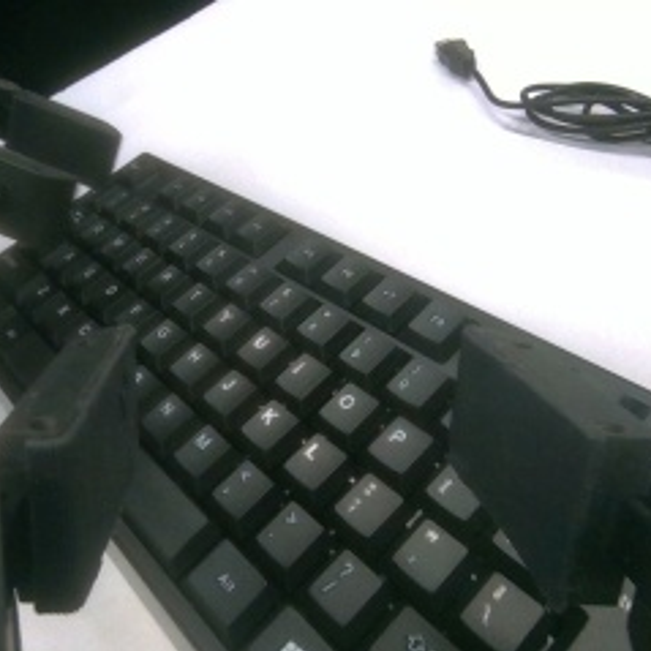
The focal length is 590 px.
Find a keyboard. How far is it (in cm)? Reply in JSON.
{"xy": [309, 537], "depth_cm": 15.0}
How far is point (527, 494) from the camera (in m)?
0.080
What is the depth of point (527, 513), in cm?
8.0
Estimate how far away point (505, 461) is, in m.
0.085
